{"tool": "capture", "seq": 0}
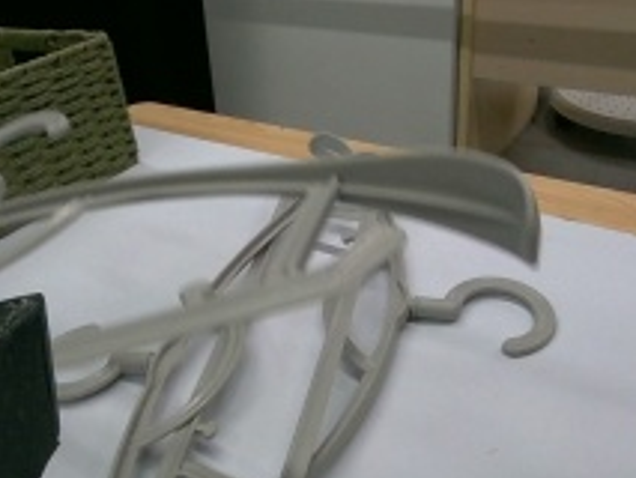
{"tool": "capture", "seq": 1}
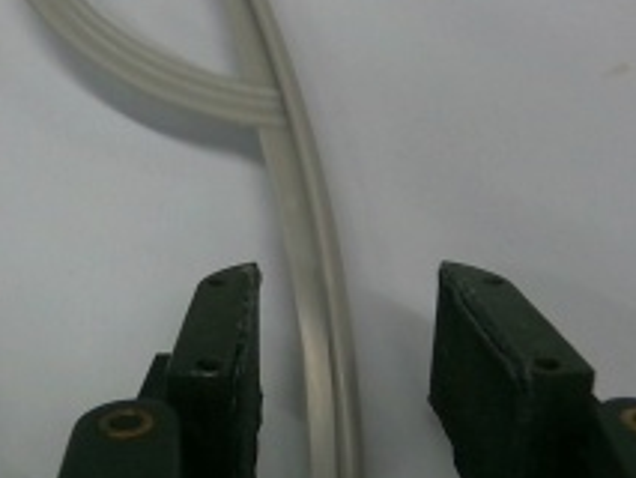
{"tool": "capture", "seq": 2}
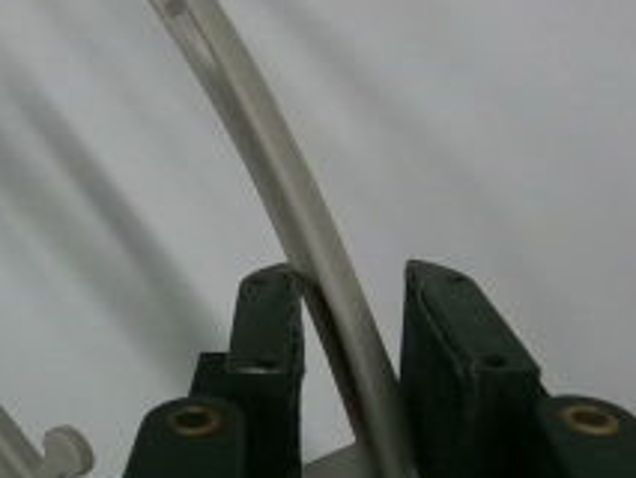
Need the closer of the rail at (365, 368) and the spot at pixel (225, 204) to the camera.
rail at (365, 368)
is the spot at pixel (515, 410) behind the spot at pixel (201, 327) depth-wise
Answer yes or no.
no
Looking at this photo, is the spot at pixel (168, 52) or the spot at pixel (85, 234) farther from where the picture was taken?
spot at pixel (168, 52)
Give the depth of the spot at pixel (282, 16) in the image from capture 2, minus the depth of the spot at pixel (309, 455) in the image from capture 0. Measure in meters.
-0.06
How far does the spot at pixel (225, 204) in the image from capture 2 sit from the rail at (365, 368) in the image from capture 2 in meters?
0.11
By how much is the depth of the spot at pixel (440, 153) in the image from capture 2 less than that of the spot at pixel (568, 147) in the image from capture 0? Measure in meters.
1.66
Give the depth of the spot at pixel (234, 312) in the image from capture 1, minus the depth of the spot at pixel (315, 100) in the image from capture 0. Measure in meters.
-1.70
